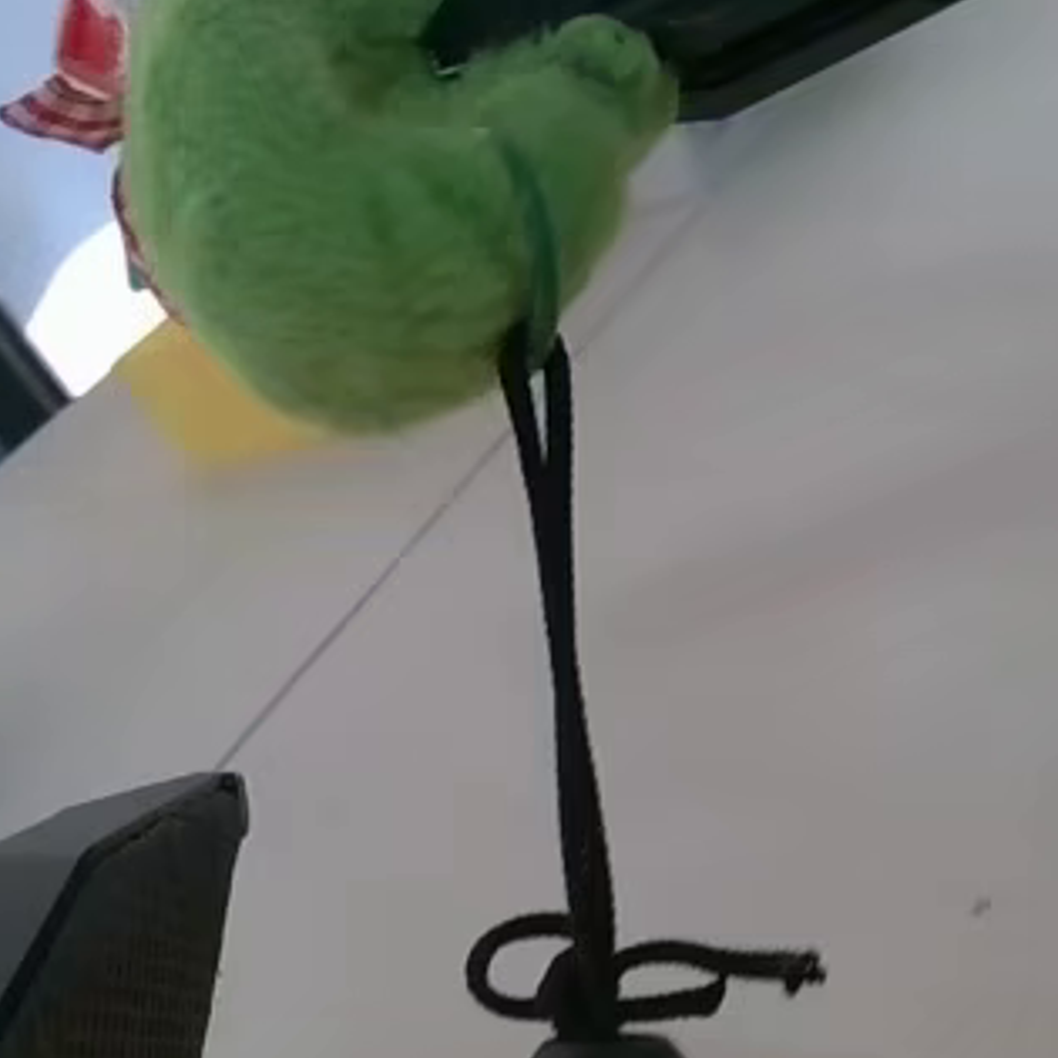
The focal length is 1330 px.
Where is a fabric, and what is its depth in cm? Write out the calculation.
Position in the image: (327, 199)
Endpoints: (135, 33), (576, 290)
Span in pixels = √((576 - 135)² + (290 - 33)²) = 510 px
Real span ≈ 5.0 cm
Distance = focal length × real span / span in pixels = 1330 × 5.0 / 510 = 13.0 cm
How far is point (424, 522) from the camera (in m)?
0.373
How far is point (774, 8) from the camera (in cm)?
13.3
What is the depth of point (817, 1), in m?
0.135
